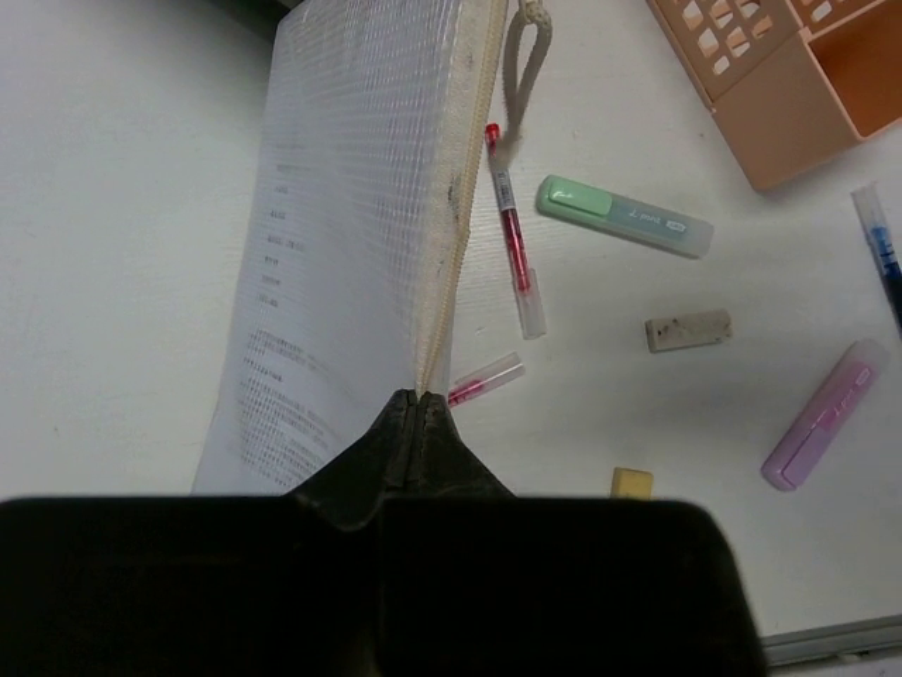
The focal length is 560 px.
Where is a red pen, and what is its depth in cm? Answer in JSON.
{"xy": [530, 310], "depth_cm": 36.3}
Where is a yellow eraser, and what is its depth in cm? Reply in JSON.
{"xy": [630, 483], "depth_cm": 35.4}
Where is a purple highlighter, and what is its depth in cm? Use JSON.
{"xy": [804, 444], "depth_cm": 36.0}
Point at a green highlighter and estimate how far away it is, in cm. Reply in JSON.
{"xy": [599, 210], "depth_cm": 35.5}
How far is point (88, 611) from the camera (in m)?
0.030
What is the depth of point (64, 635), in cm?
2.9
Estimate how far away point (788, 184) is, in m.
0.381
